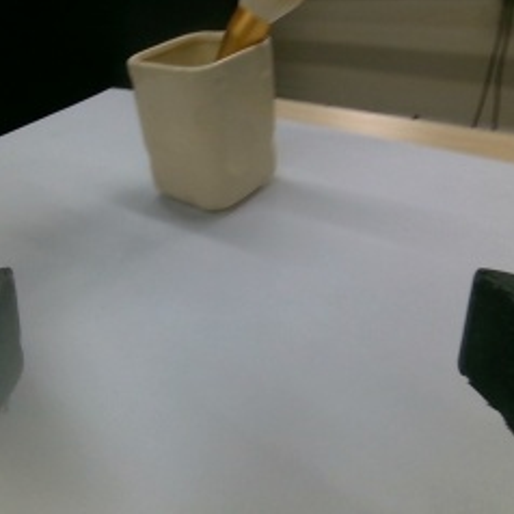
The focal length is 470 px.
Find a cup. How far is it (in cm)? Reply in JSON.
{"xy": [204, 98], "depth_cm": 29.5}
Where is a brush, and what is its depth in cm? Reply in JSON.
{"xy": [245, 29], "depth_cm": 30.9}
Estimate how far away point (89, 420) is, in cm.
22.1
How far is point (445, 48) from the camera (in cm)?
126.9
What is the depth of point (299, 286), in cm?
27.6
